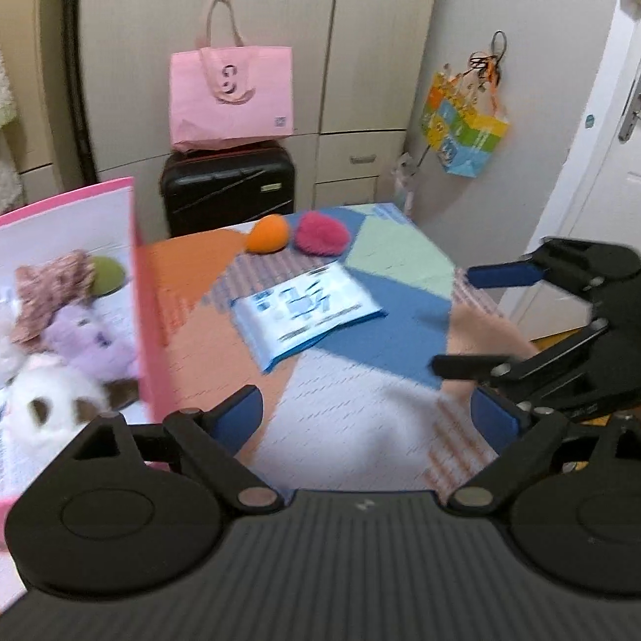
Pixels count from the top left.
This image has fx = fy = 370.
### Would choosing the orange ball @ (x=269, y=234) be an error if the request was for whichever of the orange ball @ (x=269, y=234) and the purple plush @ (x=78, y=335) is further right in the image?
no

### The purple plush @ (x=78, y=335) is not as close as the blue-and-white wipes pack @ (x=278, y=321) to which side edge of the photo, left or right?
right

